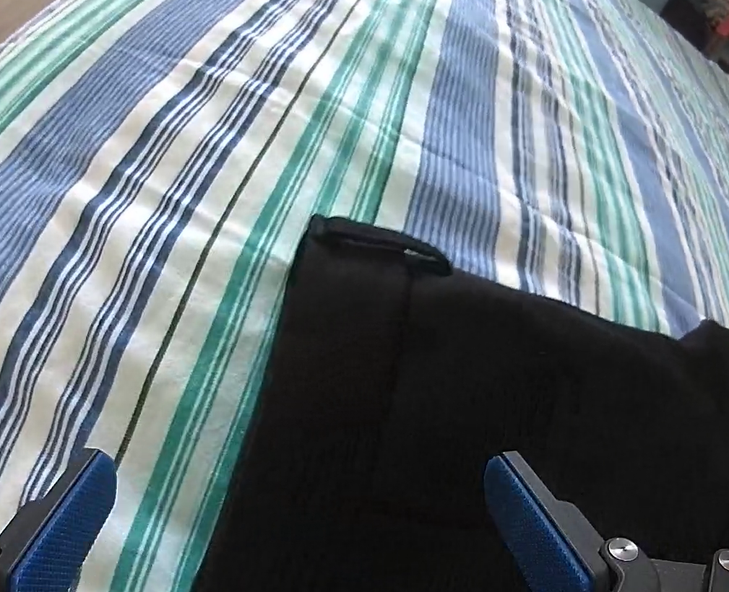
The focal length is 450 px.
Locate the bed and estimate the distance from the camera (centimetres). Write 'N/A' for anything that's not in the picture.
(159,210), 15 cm
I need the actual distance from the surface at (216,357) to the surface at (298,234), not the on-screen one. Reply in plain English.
Straight line: 6 cm.
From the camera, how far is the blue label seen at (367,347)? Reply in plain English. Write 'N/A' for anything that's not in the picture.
N/A
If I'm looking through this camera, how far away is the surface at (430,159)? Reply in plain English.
The camera is 22 cm from the surface at (430,159).
